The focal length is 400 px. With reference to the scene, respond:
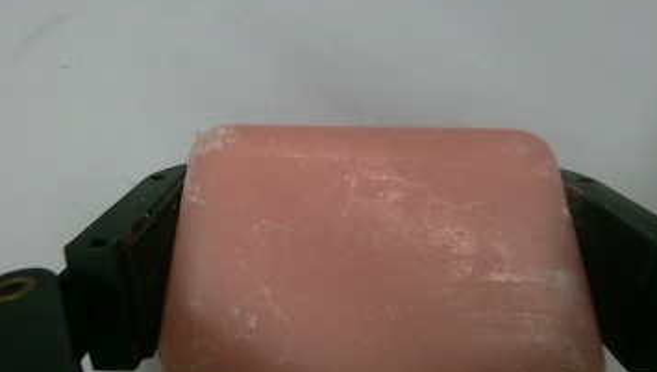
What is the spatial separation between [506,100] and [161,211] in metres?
0.100

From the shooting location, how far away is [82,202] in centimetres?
11.0

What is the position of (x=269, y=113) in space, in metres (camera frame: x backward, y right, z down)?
(-0.119, -0.018, -0.022)

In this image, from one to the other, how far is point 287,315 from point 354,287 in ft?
0.038

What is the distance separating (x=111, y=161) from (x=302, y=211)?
7.2 cm

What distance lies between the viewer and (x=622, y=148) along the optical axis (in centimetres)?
11.3

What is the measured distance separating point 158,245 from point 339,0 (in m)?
0.102

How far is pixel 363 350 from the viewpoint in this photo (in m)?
0.063

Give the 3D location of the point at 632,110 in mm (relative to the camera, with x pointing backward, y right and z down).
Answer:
(-118, 91, -23)

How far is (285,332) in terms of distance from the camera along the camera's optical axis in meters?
0.064

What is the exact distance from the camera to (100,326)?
0.066 metres

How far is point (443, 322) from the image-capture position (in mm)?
64

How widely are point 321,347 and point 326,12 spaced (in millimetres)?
109

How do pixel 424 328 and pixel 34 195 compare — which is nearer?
pixel 424 328

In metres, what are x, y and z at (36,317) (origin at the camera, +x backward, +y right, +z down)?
(-0.055, -0.040, 0.018)

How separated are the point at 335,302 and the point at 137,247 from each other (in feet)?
0.112

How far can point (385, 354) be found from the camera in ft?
0.205

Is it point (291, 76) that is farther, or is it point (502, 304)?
point (291, 76)

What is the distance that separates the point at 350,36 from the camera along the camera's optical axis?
0.425ft

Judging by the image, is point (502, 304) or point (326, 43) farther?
point (326, 43)

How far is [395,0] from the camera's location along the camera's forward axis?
135 mm
